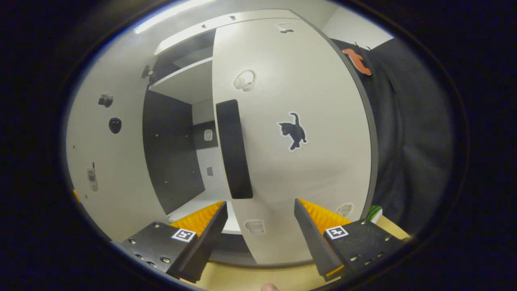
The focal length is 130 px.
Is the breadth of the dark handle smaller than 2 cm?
No.
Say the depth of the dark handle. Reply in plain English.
About 15.6 cm.
